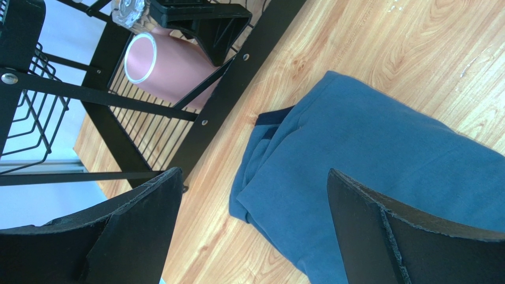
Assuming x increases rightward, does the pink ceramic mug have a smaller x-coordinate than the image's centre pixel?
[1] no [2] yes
2
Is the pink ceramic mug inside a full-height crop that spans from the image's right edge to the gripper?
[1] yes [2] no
2
